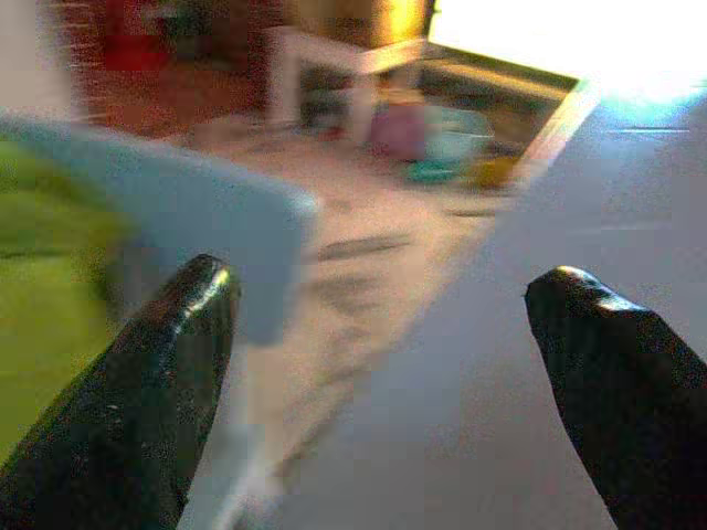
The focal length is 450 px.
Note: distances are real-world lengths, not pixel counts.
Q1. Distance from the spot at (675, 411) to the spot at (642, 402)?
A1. 0.2 inches.

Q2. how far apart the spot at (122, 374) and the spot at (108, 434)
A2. 0.3 inches.

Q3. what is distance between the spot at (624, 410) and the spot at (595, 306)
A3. 0.7 inches.

